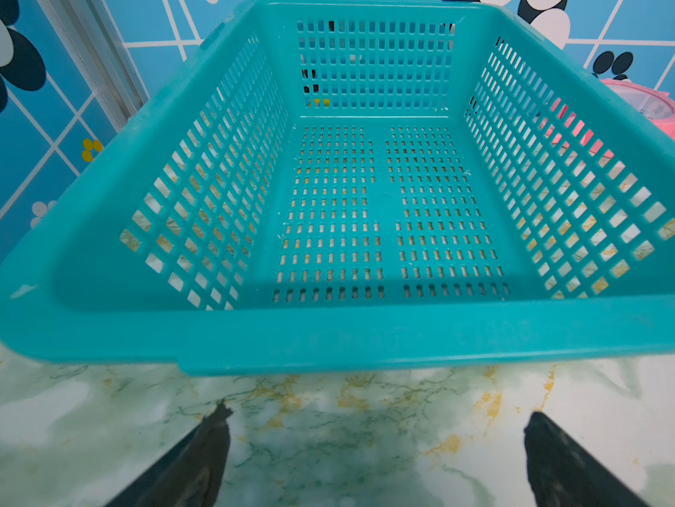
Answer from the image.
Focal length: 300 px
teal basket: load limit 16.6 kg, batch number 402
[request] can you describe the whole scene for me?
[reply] an empty teal plastic basket with lots of small holes sits on a marble-patterned surface. behind it is a blue wall covering with white lines and panda-like cartoon shapes, and something pink is partly visible at the right. two dark gripper tips poke in at the bottom.
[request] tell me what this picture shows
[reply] it shows an empty teal plastic basket on a marble-look surface, with a gripper's dark fingertips in front of it.
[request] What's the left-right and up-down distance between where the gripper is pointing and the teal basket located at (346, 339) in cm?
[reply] Left 0.7 centimeters; up 3.1 centimeters.
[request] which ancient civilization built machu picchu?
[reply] the inca
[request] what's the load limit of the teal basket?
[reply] the teal basket's load limit is 16.6 kg.
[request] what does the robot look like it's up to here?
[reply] reaching toward a plastic basket
